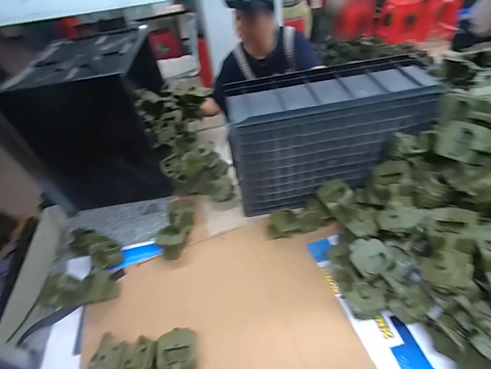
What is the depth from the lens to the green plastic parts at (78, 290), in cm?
71.6
